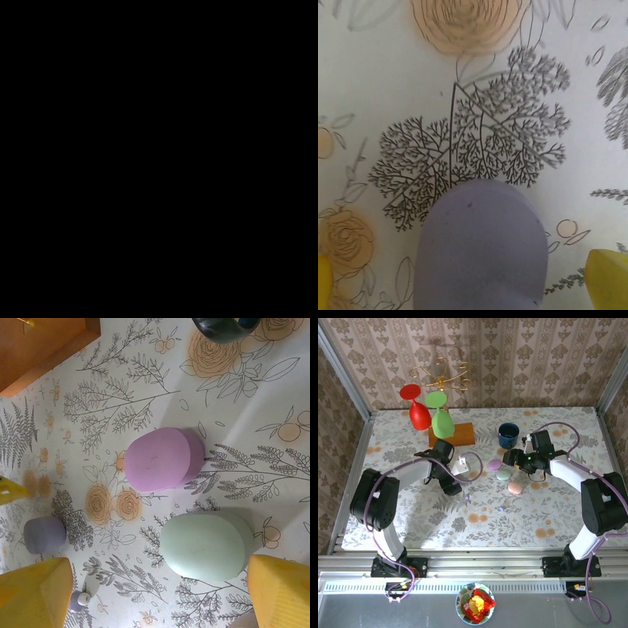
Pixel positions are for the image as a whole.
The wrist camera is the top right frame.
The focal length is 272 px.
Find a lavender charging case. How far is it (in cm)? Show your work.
Position in the image: (479, 257)
Endpoints: (417, 256), (547, 256)
Size in pixels = 547 − 417 = 130 px
Physical size ≈ 3.9 cm
Distance from the camera = focal length × physical size ÷ size in pixels = 272 × 3.9 ÷ 130 = 8.2 cm
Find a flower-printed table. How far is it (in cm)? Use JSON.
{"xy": [367, 62], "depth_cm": 10.3}
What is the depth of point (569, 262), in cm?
10.2
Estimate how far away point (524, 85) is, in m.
0.096
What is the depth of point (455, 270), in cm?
8.1
